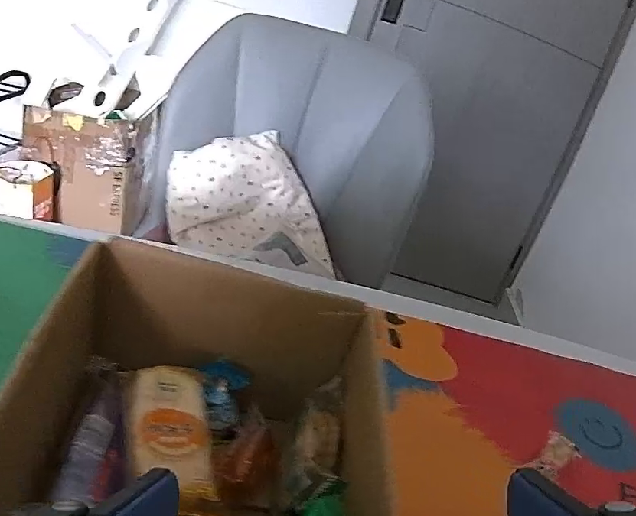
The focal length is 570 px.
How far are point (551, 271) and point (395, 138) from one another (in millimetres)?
1091

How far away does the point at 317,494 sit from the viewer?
9.56 inches

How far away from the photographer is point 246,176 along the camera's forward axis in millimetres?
919

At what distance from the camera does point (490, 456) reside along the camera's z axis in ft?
1.228

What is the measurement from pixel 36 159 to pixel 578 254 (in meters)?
1.727

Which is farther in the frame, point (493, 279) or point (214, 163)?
point (493, 279)

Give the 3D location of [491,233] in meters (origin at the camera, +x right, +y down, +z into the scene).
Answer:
(0.635, -0.100, 2.034)

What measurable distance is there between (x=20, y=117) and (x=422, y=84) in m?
1.367

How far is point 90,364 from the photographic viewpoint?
30.9cm

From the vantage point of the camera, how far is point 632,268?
1.343 m

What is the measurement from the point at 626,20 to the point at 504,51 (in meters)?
0.457

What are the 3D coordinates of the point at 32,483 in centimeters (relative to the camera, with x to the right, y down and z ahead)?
(-13.1, 9.7, 22.0)

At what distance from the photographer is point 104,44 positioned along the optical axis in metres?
1.684

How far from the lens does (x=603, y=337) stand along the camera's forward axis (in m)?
1.392

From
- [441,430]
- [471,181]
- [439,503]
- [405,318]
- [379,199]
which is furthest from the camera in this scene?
[471,181]

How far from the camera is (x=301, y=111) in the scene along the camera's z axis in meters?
1.018

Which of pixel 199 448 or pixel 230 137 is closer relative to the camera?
pixel 199 448

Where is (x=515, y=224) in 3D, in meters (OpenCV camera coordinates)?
(0.718, -0.136, 2.004)

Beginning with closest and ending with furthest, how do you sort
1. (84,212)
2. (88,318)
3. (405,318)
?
(88,318) < (405,318) < (84,212)

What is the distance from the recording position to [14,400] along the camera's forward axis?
0.197m

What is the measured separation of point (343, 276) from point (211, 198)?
27.9 cm

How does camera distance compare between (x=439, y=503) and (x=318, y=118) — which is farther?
(x=318, y=118)

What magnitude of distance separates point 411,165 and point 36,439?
81.5 centimetres
